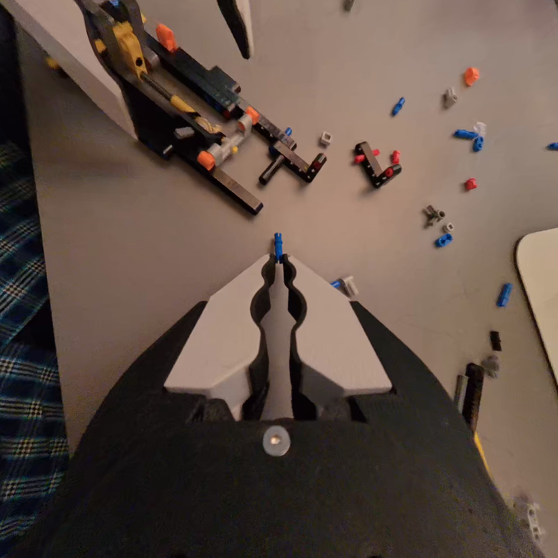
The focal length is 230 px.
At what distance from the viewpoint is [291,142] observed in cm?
17.2

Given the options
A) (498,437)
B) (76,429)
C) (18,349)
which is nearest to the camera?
(76,429)

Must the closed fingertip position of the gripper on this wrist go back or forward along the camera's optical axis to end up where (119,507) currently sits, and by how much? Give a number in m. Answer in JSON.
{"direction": "back", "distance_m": 0.112}

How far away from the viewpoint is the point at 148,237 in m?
0.146

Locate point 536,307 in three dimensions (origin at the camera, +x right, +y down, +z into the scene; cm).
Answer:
(23.1, 2.5, 21.0)

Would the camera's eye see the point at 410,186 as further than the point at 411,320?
Yes

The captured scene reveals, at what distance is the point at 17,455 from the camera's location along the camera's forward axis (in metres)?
0.137

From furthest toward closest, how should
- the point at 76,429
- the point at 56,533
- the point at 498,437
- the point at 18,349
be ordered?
the point at 498,437 > the point at 18,349 > the point at 76,429 > the point at 56,533

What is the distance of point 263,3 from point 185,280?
239 millimetres

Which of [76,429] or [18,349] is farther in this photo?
[18,349]

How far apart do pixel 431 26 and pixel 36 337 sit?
0.442 meters

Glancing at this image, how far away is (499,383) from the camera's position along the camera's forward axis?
0.629ft

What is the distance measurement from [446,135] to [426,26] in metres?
0.123

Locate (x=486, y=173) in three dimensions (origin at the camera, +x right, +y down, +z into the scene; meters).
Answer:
(0.201, -0.103, 0.227)

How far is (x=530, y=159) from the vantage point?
246 mm

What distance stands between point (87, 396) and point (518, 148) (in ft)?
1.385

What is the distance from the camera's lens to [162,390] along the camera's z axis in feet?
0.206

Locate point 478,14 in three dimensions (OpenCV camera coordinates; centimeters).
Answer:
(22.4, -29.7, 26.3)

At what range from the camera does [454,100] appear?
221 mm

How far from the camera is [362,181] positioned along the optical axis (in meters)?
0.191

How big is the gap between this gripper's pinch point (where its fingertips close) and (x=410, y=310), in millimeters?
114

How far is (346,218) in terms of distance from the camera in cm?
18.3

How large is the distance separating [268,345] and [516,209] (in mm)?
274

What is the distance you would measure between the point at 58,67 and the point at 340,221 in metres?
0.207

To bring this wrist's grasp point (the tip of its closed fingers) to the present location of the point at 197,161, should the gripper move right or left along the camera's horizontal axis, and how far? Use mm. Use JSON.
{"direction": "left", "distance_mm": 53}

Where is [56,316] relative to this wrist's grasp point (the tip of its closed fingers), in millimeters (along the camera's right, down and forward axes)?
(-122, 36, -25)
